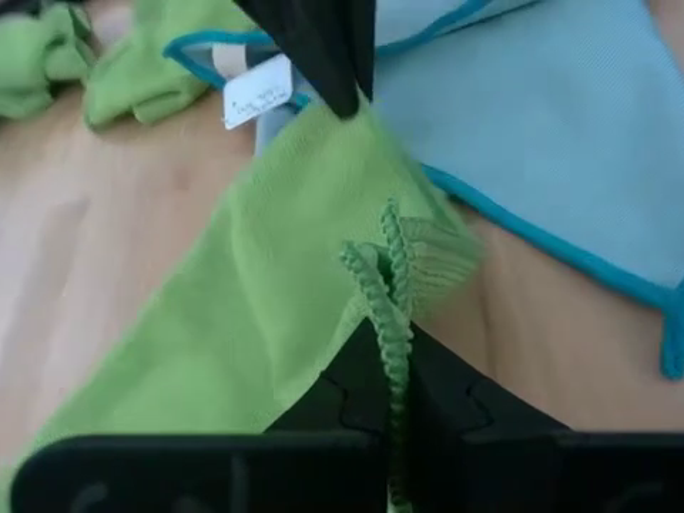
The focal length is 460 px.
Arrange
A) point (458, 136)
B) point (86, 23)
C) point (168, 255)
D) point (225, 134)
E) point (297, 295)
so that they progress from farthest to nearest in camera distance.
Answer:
point (86, 23) → point (225, 134) → point (168, 255) → point (458, 136) → point (297, 295)

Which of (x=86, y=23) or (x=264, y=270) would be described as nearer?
(x=264, y=270)

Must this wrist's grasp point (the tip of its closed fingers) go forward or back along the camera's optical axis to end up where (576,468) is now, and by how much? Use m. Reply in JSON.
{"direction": "back", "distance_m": 0.074}

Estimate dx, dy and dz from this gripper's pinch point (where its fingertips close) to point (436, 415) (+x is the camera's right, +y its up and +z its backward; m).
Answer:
(0.003, -0.003, 0.043)

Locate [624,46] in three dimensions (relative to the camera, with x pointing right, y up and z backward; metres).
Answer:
(0.131, 0.097, -0.211)

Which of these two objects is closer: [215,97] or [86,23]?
[215,97]

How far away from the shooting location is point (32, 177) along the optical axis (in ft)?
1.27

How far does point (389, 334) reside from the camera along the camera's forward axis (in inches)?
3.57

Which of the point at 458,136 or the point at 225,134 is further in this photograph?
the point at 225,134

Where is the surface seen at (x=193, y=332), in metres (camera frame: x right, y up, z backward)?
(-0.076, -0.039, -0.236)

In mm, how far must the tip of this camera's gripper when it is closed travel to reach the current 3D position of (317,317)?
89

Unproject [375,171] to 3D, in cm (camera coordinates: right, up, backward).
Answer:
(1.4, 3.7, -20.0)

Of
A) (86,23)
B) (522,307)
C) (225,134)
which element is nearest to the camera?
(522,307)

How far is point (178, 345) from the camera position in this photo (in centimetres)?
23.6

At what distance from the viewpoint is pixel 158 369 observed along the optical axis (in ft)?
0.77

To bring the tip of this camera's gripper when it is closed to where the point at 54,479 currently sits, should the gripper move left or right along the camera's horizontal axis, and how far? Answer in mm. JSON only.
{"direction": "left", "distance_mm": 33}

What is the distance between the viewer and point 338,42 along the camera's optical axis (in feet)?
0.58

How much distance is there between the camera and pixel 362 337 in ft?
0.30

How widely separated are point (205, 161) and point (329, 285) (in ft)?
0.50

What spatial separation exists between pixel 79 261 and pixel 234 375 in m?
0.17

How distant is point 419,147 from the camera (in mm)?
233

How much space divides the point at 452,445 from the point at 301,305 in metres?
0.14

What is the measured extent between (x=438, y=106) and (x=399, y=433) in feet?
0.64

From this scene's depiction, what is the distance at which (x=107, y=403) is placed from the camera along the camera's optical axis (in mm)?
238

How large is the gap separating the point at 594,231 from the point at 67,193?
0.36 metres

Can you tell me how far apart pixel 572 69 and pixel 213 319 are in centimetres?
21.3

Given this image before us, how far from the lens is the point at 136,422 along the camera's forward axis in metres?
0.23
